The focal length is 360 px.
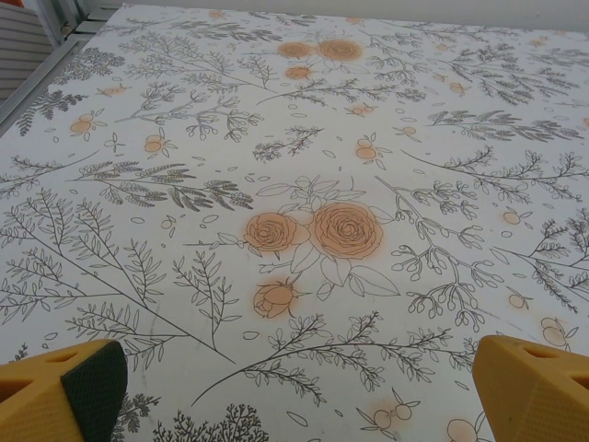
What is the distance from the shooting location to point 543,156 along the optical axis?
24.3 centimetres

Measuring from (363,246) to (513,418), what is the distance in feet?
0.391

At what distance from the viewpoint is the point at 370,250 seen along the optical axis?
19.2 cm

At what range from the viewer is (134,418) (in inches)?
5.49

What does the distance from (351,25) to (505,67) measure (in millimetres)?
148

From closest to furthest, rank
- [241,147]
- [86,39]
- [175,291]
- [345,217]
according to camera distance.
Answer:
[175,291], [345,217], [241,147], [86,39]

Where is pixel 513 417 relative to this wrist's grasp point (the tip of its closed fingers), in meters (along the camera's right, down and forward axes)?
(0.047, 0.008, -0.015)

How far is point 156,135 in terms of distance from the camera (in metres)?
0.245

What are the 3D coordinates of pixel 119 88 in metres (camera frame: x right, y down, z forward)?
(-0.133, -0.102, 0.278)

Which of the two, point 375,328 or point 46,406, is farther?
point 375,328

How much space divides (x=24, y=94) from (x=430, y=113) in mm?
318

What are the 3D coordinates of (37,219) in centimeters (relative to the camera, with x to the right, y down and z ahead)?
(-14.0, -0.1, 19.8)

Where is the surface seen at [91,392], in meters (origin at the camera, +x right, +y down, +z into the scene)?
(-0.045, 0.039, 0.081)

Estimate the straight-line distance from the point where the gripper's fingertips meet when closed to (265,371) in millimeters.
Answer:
66

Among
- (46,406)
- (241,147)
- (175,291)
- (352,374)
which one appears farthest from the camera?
(241,147)

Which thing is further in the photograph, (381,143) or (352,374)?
(381,143)

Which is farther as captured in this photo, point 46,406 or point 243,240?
point 243,240

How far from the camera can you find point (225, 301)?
0.171m

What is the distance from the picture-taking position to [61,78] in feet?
0.937

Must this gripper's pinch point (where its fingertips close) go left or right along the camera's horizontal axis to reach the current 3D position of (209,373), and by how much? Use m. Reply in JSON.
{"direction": "left", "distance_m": 0.036}

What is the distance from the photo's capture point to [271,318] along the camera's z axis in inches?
6.58

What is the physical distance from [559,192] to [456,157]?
0.064m

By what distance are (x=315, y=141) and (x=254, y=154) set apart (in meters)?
0.043

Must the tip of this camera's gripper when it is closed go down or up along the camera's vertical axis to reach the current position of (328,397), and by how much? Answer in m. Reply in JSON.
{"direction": "down", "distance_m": 0.037}

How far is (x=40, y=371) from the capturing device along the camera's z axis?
0.074 metres

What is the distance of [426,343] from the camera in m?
0.161
